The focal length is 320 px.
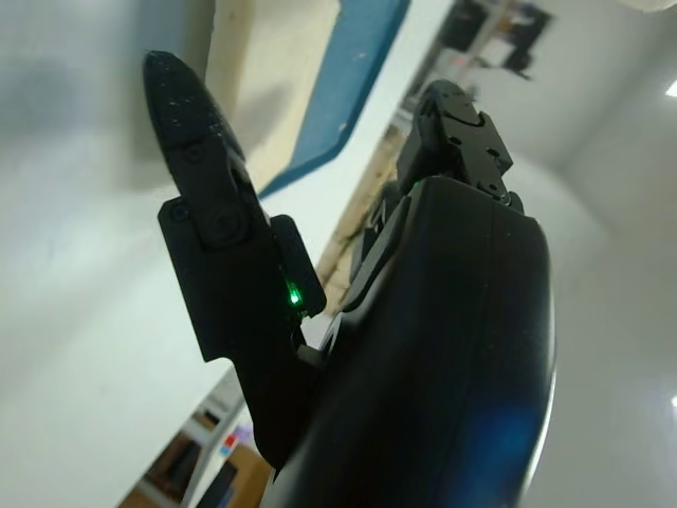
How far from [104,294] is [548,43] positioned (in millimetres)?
4691

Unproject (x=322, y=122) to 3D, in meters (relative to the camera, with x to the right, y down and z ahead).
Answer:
(-0.004, -0.112, 0.282)

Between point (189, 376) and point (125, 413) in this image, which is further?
point (189, 376)

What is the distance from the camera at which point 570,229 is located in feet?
11.931

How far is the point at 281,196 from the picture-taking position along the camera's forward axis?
0.292m

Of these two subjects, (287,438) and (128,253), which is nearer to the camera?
(287,438)

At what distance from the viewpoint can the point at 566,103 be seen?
3.627 metres

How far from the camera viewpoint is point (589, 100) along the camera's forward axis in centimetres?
355.4

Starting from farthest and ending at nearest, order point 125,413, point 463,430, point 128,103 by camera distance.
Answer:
point 125,413 → point 128,103 → point 463,430

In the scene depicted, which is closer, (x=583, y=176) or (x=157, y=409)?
(x=157, y=409)

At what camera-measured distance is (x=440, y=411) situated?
2.12 inches

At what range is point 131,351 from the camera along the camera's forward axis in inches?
8.62

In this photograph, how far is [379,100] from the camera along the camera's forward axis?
388 millimetres

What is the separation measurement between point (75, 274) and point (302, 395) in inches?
5.00

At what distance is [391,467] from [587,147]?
16.357 feet

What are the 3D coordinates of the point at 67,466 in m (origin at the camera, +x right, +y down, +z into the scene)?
(-0.190, 0.159, 0.225)

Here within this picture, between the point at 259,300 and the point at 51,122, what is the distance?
0.296 feet

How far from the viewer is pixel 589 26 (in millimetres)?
3229

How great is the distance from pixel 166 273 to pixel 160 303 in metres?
0.028

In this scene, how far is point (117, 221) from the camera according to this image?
0.143 metres

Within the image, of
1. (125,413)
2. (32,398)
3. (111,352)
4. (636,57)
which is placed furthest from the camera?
(636,57)

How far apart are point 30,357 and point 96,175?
93 mm

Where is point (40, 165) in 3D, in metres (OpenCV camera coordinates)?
(-0.093, -0.027, 0.101)
